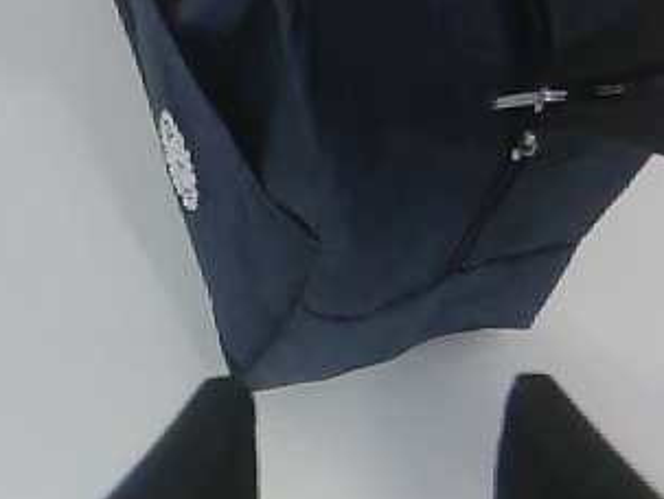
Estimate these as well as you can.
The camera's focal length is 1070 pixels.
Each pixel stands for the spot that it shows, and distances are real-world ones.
The distance of the spot at <384, 184> from the spot at <336, 73> is about three centimetres.
The spot at <264, 180> appears at a camera distance of twenty-seven centimetres.
Going straight from the spot at <647, 314> to the spot at <264, 180> covers twenty-two centimetres.
distance from the spot at <23, 368> to the spot at <323, 388> is roughly eleven centimetres
The spot at <23, 368> has a depth from the camera of forty centimetres.
In this image, the depth of the spot at <384, 184> is roughly twenty-five centimetres.
The camera sees the spot at <154, 263> at a depth of forty-two centimetres.
